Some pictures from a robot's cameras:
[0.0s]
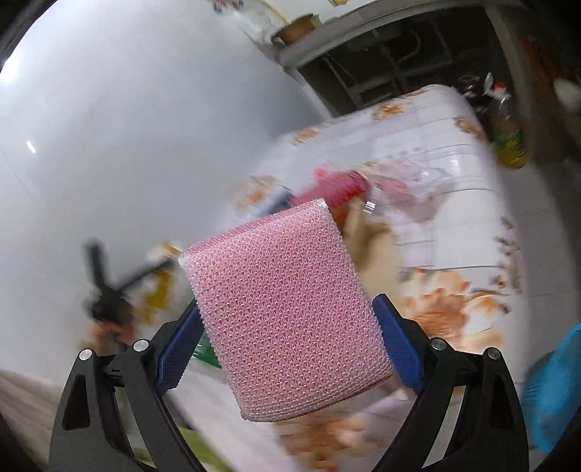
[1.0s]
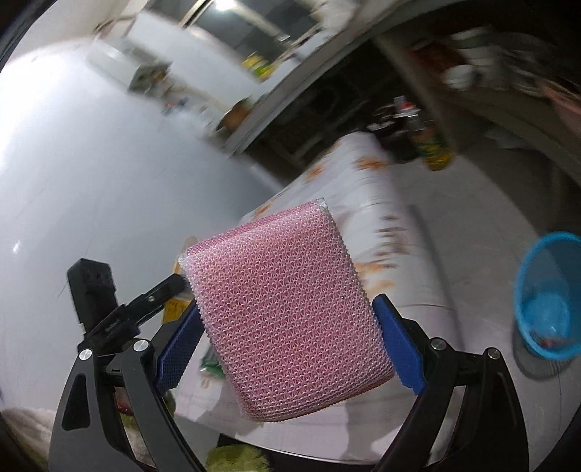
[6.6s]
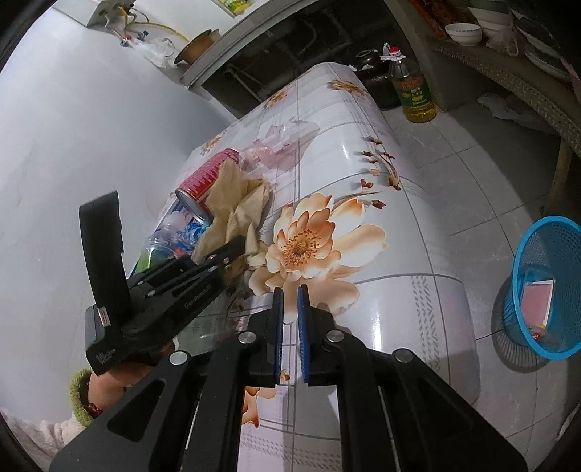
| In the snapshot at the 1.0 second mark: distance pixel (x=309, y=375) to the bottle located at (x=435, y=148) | 1.066 m |
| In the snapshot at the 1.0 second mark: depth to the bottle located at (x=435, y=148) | 0.781 m |
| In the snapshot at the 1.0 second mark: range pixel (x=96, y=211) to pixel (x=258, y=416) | 0.777 m |
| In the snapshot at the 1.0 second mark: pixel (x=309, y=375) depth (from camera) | 0.082 m |
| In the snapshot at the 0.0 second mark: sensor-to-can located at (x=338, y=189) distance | 0.233 m |
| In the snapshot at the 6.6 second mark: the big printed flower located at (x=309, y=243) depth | 0.175 m |
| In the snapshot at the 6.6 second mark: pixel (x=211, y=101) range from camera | 0.972 m |
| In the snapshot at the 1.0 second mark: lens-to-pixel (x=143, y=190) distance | 0.703 m |
